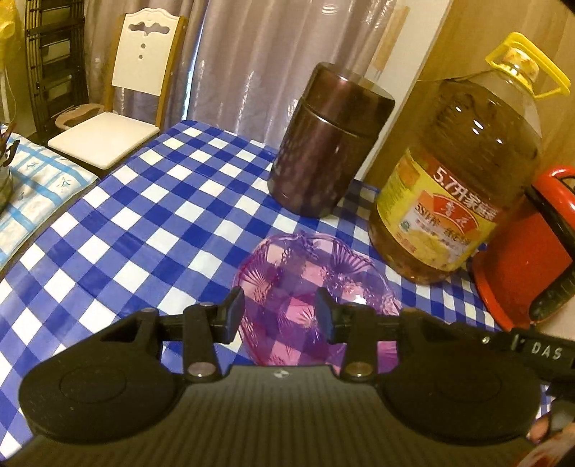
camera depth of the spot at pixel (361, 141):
31 centimeters
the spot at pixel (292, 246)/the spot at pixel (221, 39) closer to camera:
the spot at pixel (292, 246)
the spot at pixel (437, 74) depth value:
31 centimeters
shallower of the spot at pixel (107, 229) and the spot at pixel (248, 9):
the spot at pixel (107, 229)
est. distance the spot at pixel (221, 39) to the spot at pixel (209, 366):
142 centimeters
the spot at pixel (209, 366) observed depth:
6 centimeters
